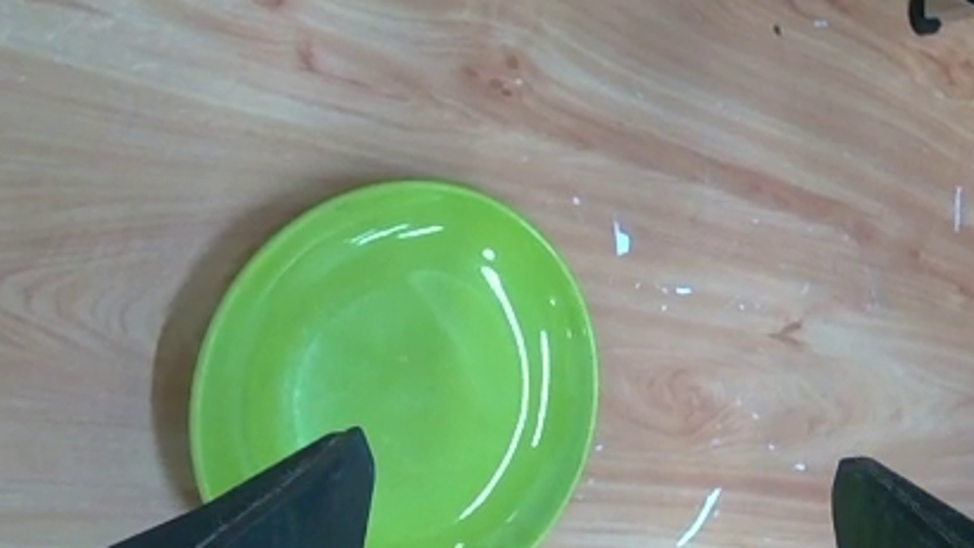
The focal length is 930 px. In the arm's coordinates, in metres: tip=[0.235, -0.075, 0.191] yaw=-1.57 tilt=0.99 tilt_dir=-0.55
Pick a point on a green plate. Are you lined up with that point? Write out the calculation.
Green plate: pixel (408, 310)
Spot straight below the gripper: (254, 359)
Gap right in the image ≈ 0.054 m
Gap up in the image ≈ 0.014 m
Image right, in the arm's axes = (cos(yaw), sin(yaw)) = (cos(-1.57), sin(-1.57)) = (0.001, -1.000)
Image up, in the arm's axes = (-sin(yaw), cos(yaw)) = (1.000, 0.001)
Move = gap right × image right + gap up × image up = 0.054 × (0.001, -1.000) + 0.014 × (1.000, 0.001) = (0.014, -0.054) m
New position = tip + move = (0.235, -0.075) + (0.014, -0.054) = (0.249, -0.129) m
Distance to move = √(0.014² + (-0.054)²) = 0.056 m
Lined up (within 0.02 m)? 0.056 ≥ 0.02, so no
